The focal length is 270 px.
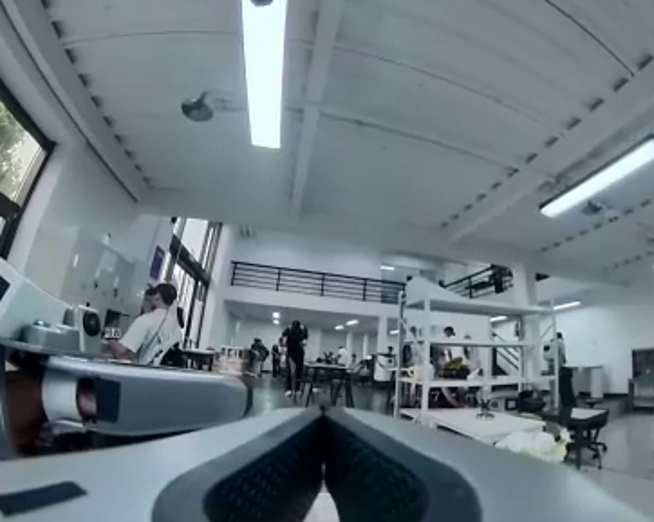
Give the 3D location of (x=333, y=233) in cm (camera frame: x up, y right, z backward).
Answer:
(33.5, 7.8, -333.9)

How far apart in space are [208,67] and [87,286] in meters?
1.88

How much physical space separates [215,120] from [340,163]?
1182 mm

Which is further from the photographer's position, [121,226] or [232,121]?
[121,226]

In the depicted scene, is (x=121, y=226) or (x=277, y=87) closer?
(x=277, y=87)

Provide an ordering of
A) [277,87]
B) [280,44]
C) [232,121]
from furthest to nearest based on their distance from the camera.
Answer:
[232,121] → [277,87] → [280,44]

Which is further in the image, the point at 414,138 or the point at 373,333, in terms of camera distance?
the point at 373,333

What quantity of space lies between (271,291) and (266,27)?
16.949ft

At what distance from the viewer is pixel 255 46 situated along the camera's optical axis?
1.12 meters

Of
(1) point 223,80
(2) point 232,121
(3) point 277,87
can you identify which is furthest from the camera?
(2) point 232,121

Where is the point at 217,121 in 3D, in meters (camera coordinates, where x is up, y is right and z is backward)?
(1.182, -0.922, -2.086)

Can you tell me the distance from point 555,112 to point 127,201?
4336 millimetres

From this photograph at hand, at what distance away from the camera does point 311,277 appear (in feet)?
20.08

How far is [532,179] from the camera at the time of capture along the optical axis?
206.9 cm

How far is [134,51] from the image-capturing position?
4.562ft

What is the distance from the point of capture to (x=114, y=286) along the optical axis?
6.934 feet

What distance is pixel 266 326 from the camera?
6.16 m

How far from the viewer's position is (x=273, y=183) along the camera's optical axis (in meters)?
2.91

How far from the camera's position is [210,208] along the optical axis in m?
3.16

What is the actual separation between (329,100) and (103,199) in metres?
2.51

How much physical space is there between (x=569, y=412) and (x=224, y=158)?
4629 mm

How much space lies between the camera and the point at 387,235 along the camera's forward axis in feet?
11.27

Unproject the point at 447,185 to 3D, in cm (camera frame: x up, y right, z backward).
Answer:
(79.4, 124.1, -263.7)
